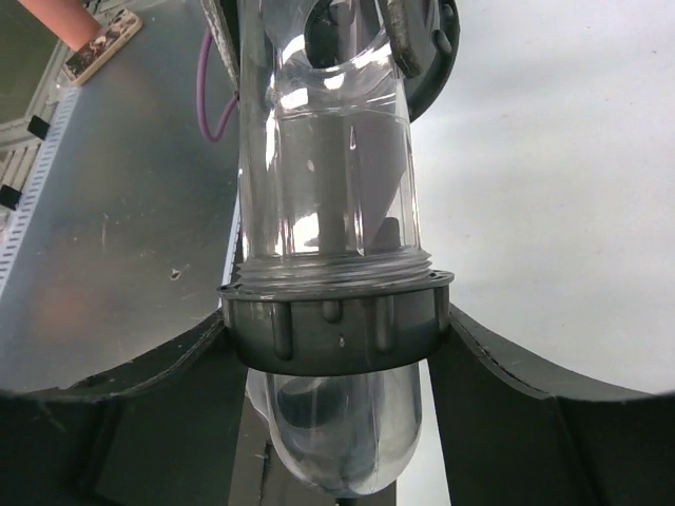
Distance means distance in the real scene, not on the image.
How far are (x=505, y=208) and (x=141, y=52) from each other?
59.9cm

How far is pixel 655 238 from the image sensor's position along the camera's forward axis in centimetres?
28.1

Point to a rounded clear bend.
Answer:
[343, 438]

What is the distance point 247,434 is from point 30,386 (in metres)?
0.278

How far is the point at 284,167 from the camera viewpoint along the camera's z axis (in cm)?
10.7

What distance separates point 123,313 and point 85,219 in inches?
6.53

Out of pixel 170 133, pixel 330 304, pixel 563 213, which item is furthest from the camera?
pixel 170 133

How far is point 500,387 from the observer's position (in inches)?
3.01

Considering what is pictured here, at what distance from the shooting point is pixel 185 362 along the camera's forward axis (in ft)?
0.282

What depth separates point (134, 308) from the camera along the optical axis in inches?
16.69

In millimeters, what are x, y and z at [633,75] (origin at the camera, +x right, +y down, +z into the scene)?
(238, -148, 333)

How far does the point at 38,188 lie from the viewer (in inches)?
22.83

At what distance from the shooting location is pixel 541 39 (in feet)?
1.241

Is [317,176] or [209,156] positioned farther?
[209,156]

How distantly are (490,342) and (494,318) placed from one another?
0.214 metres

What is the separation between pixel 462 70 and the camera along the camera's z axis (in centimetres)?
39.7

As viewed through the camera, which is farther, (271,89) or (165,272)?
(165,272)

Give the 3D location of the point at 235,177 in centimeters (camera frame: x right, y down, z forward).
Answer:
(-11.5, -8.5, 44.6)

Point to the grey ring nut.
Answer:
[335, 316]
